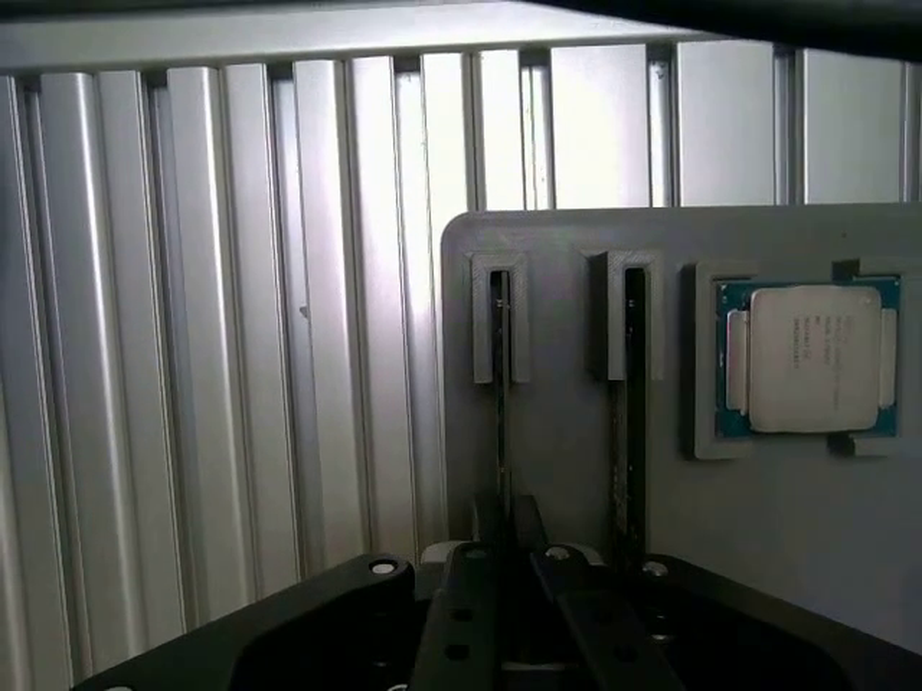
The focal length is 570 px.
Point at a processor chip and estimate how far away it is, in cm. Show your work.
Position in the image: (814, 334)
Edges: (815, 285), (815, 431)
Size in the image = 431 - 285 = 146 px
True size: about 4.2 cm
Distance from the camera = focal length * true size / size in the image = 570 * 4.2 / 146 = 16.4 cm
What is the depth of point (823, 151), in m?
0.177
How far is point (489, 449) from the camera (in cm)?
17.7
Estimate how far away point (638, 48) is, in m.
0.176
